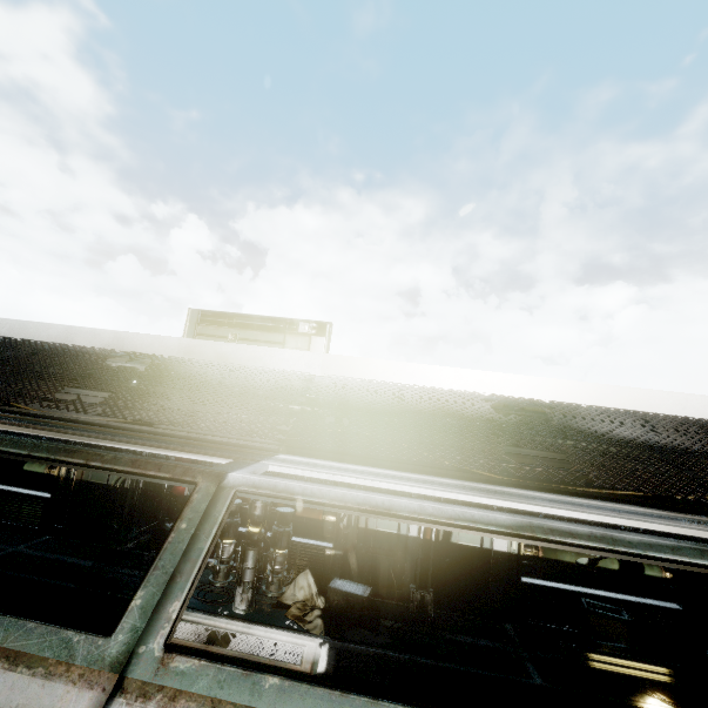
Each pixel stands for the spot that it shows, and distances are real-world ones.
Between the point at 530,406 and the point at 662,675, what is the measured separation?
7.17 m

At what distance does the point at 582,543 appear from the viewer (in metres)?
1.54

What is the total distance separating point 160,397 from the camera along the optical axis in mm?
3110

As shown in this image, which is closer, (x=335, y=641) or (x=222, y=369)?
(x=222, y=369)

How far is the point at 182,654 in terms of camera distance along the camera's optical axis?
3.95 ft

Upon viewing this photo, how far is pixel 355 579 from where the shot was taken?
8342mm

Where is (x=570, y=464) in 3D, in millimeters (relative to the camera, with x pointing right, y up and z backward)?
(1517, -783, -2668)

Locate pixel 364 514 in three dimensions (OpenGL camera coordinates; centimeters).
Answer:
(4, -70, -163)

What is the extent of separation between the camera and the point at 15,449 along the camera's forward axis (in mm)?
1849

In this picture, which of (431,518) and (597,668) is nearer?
(431,518)

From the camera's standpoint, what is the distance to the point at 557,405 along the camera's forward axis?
11.0 ft

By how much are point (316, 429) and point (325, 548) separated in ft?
22.4

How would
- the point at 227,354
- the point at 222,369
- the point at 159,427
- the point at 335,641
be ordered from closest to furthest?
the point at 159,427, the point at 222,369, the point at 227,354, the point at 335,641

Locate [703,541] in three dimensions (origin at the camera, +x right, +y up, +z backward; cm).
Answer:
(704, -380, -767)

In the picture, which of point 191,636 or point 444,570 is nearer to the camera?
point 191,636

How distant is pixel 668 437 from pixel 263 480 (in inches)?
126

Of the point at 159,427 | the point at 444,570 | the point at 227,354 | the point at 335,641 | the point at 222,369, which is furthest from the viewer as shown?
the point at 444,570

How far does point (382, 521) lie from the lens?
27.8 feet

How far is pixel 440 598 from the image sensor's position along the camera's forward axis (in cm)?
812

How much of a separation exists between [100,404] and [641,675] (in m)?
9.38

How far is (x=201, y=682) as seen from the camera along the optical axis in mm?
1150

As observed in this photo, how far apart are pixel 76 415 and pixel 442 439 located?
9.37 feet

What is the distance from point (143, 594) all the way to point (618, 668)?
880cm
